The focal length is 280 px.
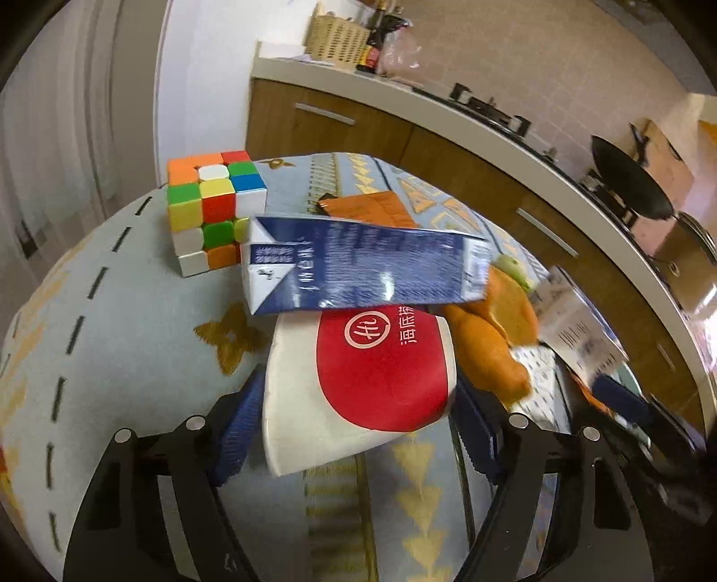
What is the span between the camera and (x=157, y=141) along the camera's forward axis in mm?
353

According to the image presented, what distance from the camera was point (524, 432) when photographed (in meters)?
0.066

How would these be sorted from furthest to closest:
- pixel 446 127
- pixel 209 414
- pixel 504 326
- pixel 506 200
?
pixel 506 200 > pixel 446 127 > pixel 504 326 > pixel 209 414

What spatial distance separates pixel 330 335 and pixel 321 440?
1.70 inches

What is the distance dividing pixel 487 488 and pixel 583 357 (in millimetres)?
162

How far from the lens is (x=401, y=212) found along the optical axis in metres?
0.219

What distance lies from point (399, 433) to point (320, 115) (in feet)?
1.835

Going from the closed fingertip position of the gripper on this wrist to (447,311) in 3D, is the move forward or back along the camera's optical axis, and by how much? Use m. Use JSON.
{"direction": "forward", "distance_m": 0.046}

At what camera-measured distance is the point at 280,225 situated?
0.097 m

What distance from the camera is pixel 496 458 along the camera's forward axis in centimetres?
6.3

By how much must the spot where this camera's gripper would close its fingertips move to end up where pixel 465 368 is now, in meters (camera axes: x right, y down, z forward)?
(0.064, 0.008, 0.022)

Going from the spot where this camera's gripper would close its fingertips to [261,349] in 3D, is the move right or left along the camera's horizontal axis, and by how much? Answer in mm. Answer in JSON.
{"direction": "left", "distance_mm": 51}

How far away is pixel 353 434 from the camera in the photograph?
3.66 inches

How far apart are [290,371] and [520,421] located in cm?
8.6

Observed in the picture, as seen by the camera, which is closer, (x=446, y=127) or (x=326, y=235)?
(x=326, y=235)

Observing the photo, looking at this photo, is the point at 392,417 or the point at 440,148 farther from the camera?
the point at 440,148

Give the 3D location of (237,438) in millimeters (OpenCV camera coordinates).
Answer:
(-40, 46, 74)

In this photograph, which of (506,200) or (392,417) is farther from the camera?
(506,200)

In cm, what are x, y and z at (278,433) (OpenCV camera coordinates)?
(-3.0, 5.0, 8.9)

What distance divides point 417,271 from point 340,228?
1.66 inches

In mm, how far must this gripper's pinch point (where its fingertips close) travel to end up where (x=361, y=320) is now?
29

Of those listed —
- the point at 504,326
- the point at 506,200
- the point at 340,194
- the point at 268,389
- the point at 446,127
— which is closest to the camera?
the point at 268,389

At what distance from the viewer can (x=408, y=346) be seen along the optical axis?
0.350ft

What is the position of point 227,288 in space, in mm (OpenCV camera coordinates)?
(-79, -5, 152)

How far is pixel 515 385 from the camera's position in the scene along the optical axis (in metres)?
0.136

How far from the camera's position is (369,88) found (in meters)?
0.382

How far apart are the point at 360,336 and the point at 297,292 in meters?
0.032
